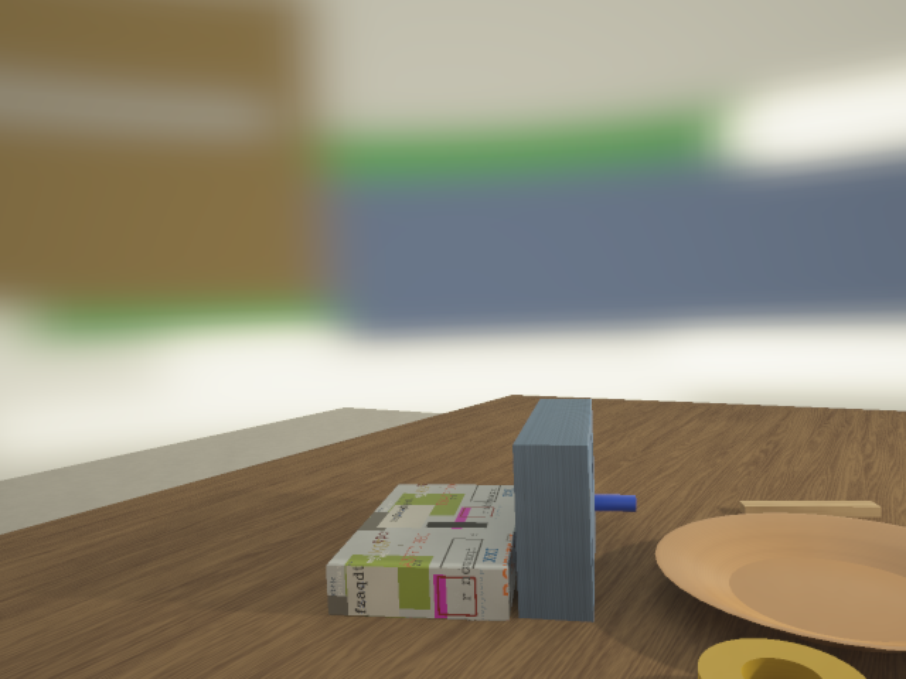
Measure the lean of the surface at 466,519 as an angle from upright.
90 deg
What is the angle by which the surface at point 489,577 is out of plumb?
0 deg
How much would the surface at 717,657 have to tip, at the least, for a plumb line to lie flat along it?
90 deg
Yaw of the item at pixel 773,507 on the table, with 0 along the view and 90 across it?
82 deg
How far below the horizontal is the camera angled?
3 deg
